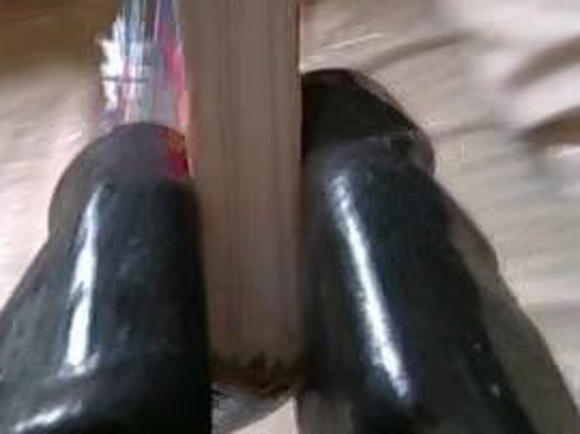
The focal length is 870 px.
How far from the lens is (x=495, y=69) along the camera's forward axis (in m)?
0.489

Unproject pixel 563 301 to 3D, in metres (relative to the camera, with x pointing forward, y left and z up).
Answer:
(0.425, -0.130, -0.041)

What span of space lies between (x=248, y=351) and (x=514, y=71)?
16.43 inches

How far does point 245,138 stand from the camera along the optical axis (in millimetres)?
78

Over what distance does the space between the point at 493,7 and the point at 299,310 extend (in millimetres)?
449

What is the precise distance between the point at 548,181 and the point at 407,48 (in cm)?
14.5

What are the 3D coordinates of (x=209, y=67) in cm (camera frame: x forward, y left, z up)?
(7.7, 0.7, 1.3)

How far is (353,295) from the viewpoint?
66mm

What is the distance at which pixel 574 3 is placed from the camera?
1.437 feet

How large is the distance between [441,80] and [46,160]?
26.9 cm

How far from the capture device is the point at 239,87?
3.05 inches

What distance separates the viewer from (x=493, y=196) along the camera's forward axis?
47.9 centimetres

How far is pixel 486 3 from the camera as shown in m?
0.501

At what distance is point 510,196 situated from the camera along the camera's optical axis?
47.5cm

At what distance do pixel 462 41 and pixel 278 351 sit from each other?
0.500m

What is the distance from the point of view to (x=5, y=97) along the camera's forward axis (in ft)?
2.086

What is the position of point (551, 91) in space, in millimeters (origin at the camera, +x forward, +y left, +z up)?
(441, -129, 62)
